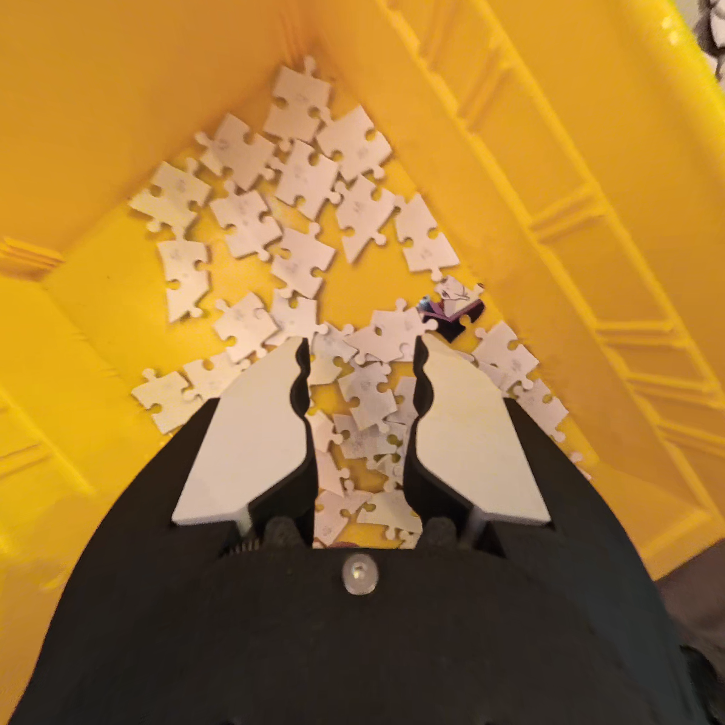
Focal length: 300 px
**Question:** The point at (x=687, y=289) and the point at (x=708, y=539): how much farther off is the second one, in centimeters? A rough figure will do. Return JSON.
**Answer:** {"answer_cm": 4}

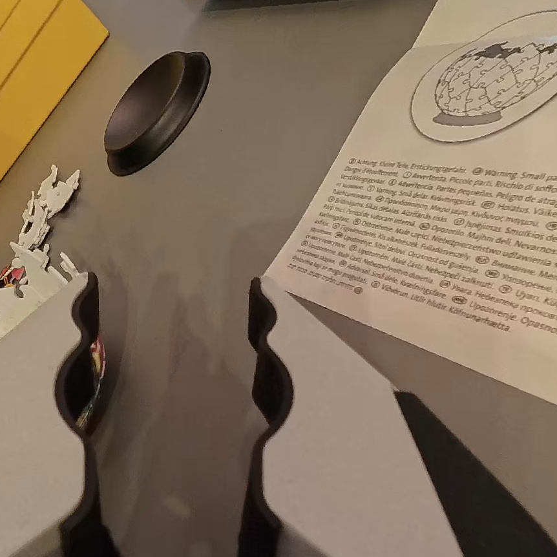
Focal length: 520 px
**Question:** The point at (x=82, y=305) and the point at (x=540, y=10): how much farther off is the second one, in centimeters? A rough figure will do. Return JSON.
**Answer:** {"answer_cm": 8}

